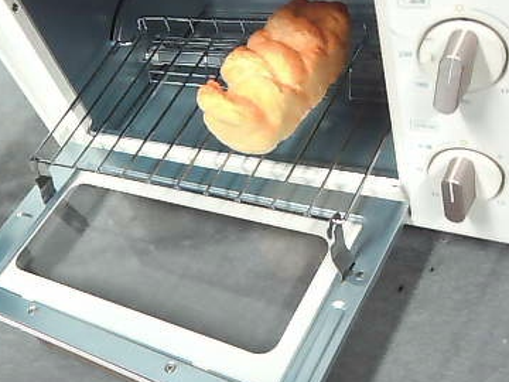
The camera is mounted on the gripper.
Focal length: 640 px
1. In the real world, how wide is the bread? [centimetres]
5.4
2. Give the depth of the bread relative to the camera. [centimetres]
36.6
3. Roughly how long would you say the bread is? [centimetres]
10.7
